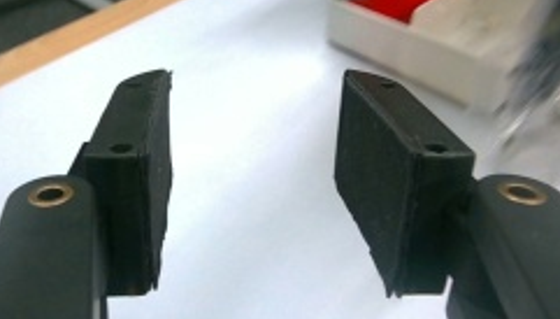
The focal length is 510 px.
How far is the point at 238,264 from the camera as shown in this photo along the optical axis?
0.300m

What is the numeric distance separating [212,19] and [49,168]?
0.234 metres

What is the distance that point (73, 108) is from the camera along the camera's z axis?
0.384m

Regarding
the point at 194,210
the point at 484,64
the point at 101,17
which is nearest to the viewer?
the point at 194,210

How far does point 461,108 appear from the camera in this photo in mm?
423

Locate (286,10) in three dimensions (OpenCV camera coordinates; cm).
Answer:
(0.6, -15.4, 51.8)

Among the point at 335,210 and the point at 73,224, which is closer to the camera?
the point at 73,224

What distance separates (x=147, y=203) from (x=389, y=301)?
0.237 metres

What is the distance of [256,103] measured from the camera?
40.5cm

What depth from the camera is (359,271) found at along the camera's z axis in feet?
1.001

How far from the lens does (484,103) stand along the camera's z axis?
0.404 meters

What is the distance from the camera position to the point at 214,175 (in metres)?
0.348

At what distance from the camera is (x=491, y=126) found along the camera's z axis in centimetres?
40.7

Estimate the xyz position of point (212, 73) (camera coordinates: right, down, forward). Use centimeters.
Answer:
(-5.9, -7.5, 43.2)

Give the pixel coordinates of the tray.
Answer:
[449,40]

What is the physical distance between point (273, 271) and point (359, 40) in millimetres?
234

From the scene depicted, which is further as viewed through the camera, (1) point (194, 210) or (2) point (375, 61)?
(2) point (375, 61)

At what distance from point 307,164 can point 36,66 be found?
27.4cm
